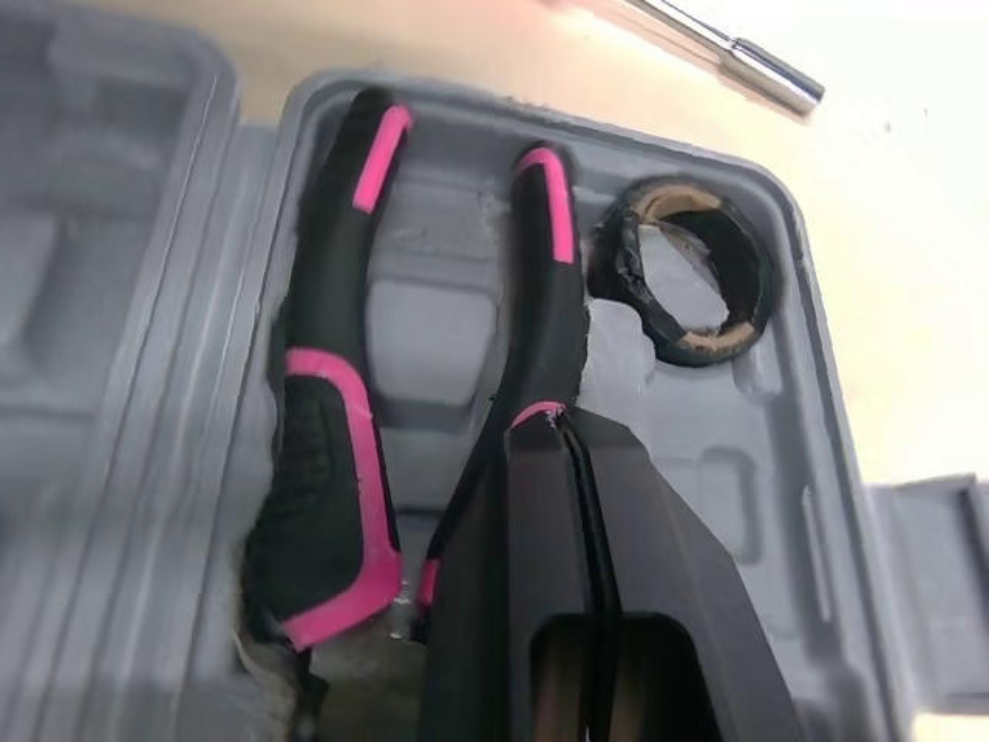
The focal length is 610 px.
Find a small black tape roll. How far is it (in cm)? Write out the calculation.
Position in the image: (747, 271)
Edges: (615, 204), (756, 339)
Apparent span = sqrt((756 - 615)^2 + (339 - 204)^2) = 195 px
Physical span ≈ 4.4 cm
Depth = focal length * physical span / apparent span = 610 * 4.4 / 195 = 13.8 cm
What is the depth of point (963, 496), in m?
0.111
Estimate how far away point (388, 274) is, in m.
0.127
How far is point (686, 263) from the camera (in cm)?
14.1
